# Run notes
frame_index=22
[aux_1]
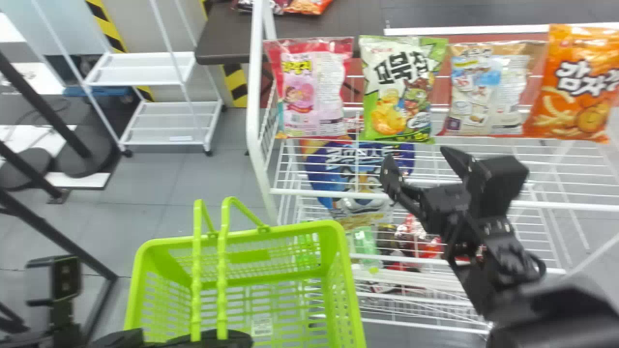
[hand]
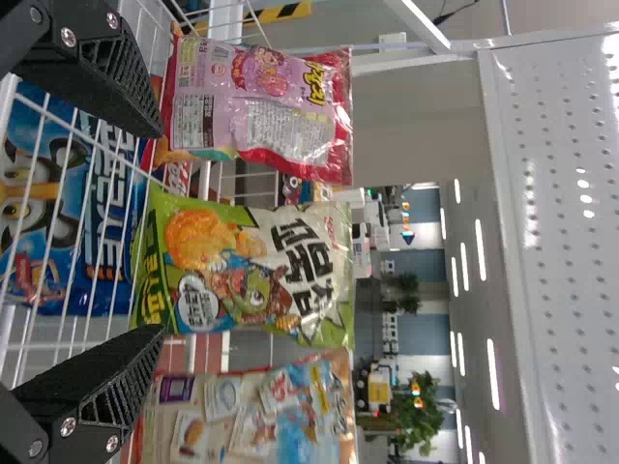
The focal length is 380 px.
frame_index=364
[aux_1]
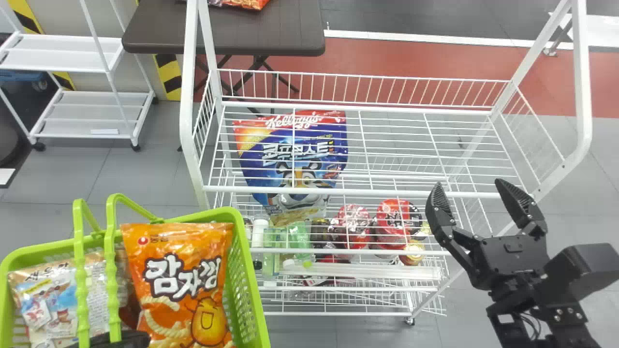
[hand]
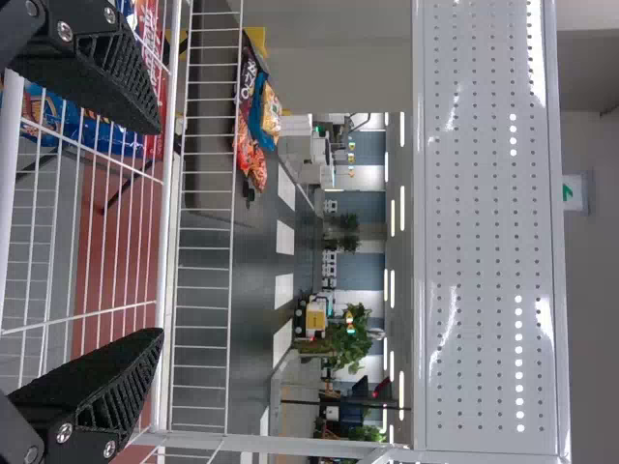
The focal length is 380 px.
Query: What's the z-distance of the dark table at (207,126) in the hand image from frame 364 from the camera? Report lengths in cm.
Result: 115.8 centimeters
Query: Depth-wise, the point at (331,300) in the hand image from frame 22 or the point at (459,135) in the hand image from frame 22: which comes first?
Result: the point at (331,300) in the hand image from frame 22
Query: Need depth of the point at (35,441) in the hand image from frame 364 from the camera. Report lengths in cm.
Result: 8.7 centimeters
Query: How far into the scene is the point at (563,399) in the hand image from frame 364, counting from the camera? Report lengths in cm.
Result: 46.1 centimeters
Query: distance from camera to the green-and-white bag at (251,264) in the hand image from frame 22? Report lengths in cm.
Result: 36.4 centimeters
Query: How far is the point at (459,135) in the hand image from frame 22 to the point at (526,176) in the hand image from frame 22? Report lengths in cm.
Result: 140.7 centimeters
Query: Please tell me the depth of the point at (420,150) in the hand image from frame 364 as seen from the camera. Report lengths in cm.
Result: 49.4 centimeters
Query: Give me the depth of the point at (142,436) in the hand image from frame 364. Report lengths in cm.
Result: 51.9 centimeters
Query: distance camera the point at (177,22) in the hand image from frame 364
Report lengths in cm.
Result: 55.2 centimeters
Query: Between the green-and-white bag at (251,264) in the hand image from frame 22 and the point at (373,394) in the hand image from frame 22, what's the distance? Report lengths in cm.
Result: 765.9 centimeters
